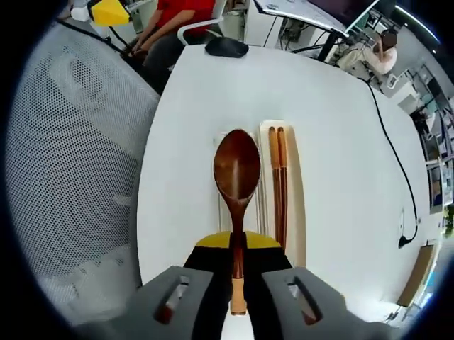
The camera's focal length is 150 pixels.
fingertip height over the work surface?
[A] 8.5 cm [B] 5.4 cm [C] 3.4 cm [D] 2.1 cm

[B] 5.4 cm

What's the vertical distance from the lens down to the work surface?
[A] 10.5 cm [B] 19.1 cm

[B] 19.1 cm

